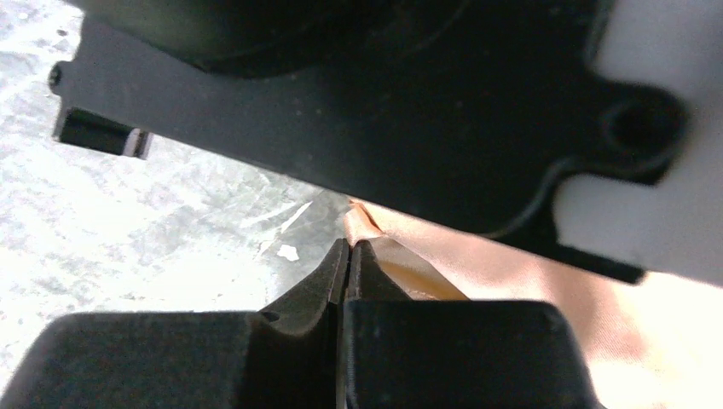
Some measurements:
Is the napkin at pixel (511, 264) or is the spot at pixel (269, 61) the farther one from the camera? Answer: napkin at pixel (511, 264)
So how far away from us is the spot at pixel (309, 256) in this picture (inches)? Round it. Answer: 6
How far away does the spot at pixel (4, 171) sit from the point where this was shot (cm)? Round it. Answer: 16
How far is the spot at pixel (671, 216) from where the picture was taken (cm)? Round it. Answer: 3
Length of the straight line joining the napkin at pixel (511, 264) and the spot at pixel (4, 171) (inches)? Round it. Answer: 9
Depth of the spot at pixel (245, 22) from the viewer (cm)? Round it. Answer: 3
